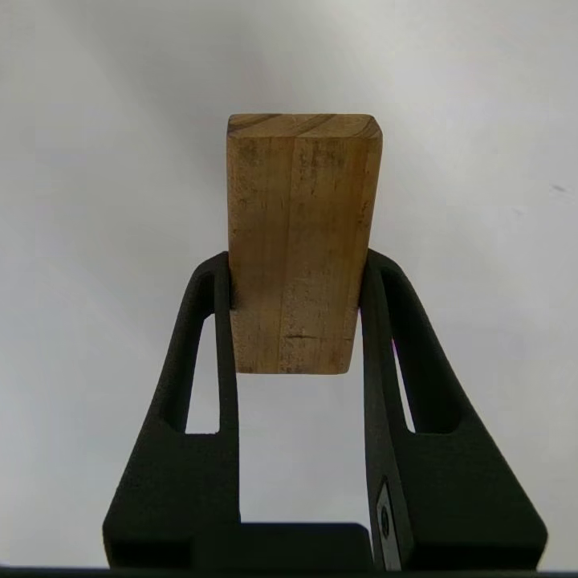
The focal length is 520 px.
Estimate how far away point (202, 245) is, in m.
0.239
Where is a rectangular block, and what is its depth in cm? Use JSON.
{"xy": [303, 157], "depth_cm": 11.6}
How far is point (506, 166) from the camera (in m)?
0.226
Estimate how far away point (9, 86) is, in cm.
20.6
